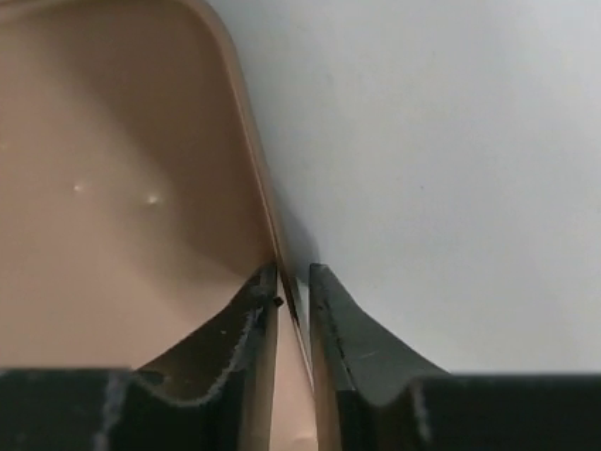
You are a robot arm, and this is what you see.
camera to the spot at (372, 84) distance pls
No need to be exact. Tell me briefly.
Roughly 128 mm.
So how far away from us is the brown lid @ (20, 183) in this picture? No need to be exact. Tell me briefly.
The camera is 138 mm from the brown lid @ (20, 183).
which is deeper the spot at (173, 371) or the spot at (406, 276)
Tell me briefly.
The spot at (406, 276) sits farther back.
Depth comparison between the spot at (504, 371) and the spot at (374, 214): which is farther? Tell me briefly.
The spot at (504, 371) is the more distant one.
